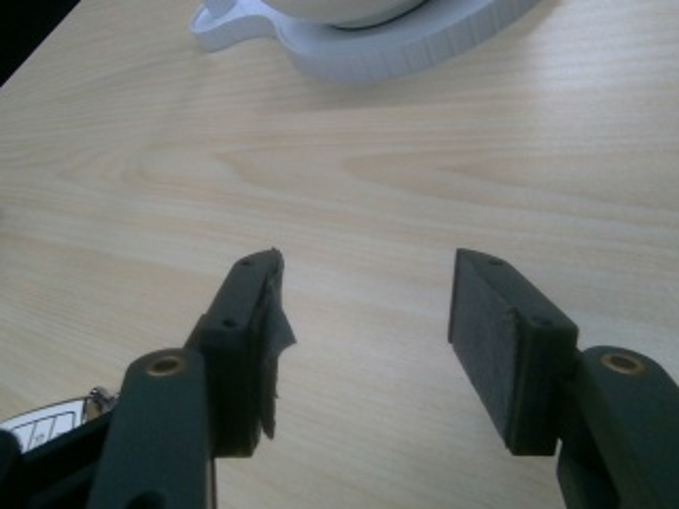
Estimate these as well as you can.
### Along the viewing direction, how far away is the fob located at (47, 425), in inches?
6.8 inches

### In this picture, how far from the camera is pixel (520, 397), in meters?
0.076 meters

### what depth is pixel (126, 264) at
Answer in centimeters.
23.5 centimeters

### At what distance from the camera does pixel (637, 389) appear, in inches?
2.5 inches

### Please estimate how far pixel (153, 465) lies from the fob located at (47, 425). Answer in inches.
6.3 inches

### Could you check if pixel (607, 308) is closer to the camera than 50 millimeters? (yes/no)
No

